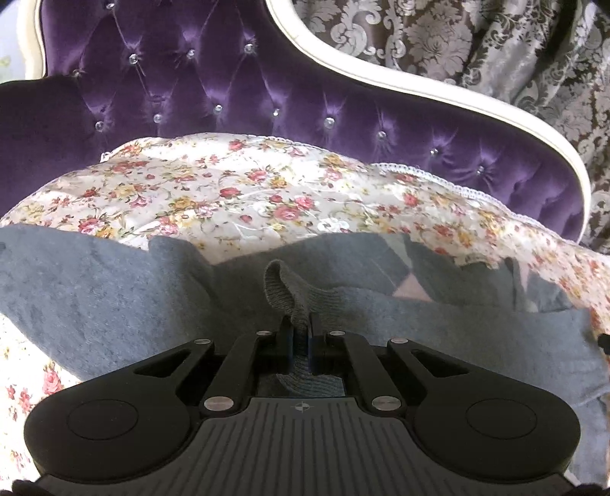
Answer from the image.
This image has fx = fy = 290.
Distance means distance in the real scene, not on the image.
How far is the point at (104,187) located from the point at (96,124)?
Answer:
Roughly 186 millimetres.
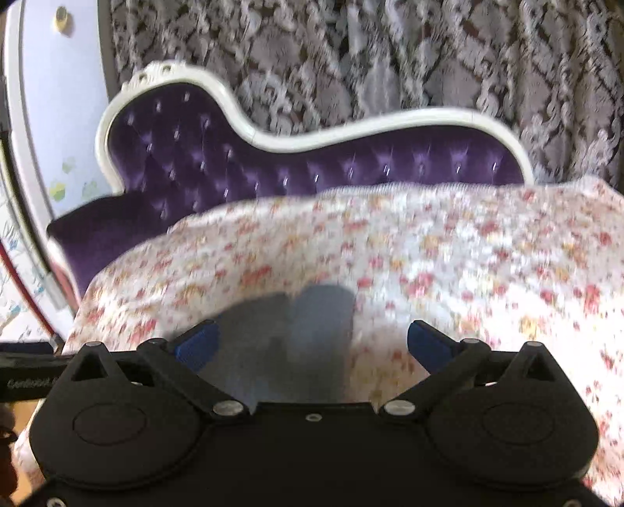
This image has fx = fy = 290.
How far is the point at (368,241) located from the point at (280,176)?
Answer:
Roughly 433 millimetres.
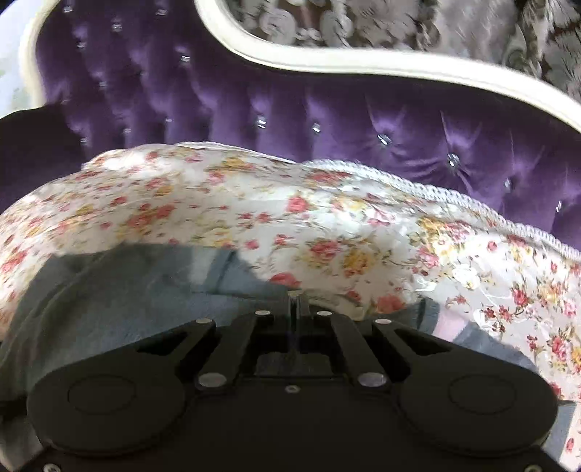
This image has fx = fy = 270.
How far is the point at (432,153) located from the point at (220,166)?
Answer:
Roughly 272 millimetres.
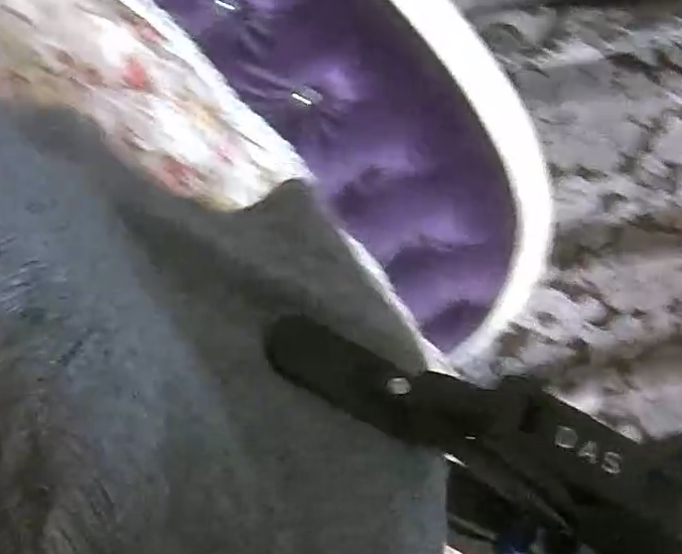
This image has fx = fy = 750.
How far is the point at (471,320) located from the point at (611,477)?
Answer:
Roughly 630 millimetres.
